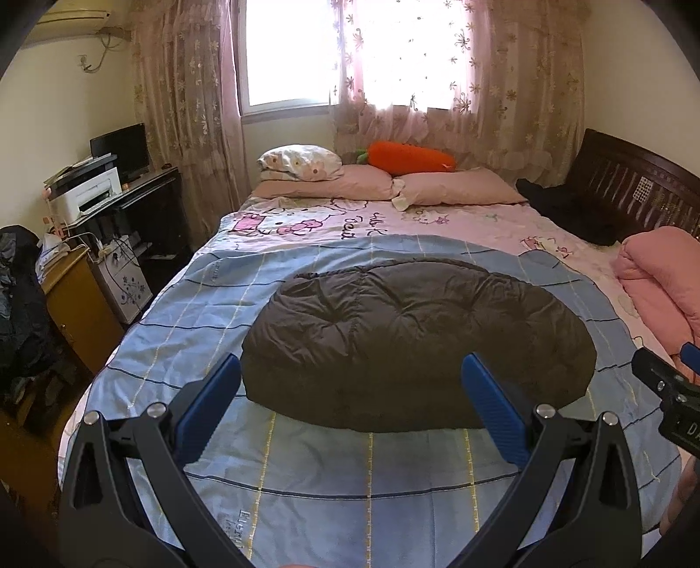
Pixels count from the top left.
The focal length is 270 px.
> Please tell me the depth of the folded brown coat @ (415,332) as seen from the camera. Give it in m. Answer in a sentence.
The folded brown coat @ (415,332) sits about 0.370 m away.
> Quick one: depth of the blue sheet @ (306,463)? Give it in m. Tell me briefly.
Maybe 0.318 m.
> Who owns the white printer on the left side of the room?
Can't tell from the photo
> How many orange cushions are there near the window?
There is one orange cushion.
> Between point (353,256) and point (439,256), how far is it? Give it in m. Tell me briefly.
approx 0.257 m
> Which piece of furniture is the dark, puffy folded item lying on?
Bed
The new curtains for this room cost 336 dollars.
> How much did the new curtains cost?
The new curtains cost 336 dollars.
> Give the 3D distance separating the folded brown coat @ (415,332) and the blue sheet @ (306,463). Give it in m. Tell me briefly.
0.253 m or so.
